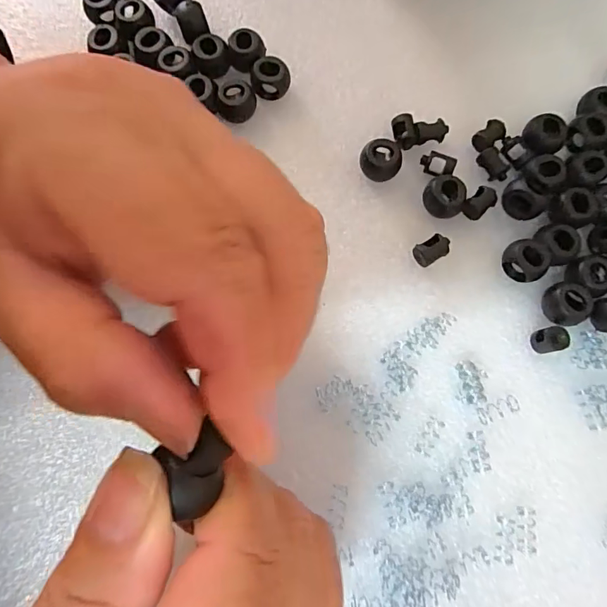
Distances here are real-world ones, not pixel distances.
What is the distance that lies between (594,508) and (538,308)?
0.08 metres

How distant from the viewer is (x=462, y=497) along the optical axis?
0.17 metres

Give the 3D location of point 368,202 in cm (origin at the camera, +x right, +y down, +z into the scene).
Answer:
(2.9, -4.5, 20.1)

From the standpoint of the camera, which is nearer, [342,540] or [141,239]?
[141,239]

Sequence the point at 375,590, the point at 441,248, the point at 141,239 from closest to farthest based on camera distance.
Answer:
the point at 141,239 → the point at 375,590 → the point at 441,248

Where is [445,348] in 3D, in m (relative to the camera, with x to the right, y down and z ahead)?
(0.058, 0.018, 0.184)

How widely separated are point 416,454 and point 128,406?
12.3 cm

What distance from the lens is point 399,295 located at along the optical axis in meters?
0.19

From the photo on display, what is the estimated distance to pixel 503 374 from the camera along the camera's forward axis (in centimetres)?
18.3

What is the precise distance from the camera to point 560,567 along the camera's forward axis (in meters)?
0.17

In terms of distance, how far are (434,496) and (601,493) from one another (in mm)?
64

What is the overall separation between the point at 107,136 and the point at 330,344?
0.12 m

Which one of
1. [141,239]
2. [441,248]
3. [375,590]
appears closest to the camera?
[141,239]

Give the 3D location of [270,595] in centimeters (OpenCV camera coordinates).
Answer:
(-0.7, 5.9, 9.0)

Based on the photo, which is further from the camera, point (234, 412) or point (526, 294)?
point (526, 294)

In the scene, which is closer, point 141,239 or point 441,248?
point 141,239

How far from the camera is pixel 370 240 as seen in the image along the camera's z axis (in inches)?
7.76

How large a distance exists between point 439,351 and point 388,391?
0.03 m

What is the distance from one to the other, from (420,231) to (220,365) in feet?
0.45

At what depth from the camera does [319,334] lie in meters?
0.19

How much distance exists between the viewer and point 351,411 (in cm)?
17.7

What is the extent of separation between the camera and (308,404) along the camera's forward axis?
6.98 inches

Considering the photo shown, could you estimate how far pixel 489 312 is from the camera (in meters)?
0.19
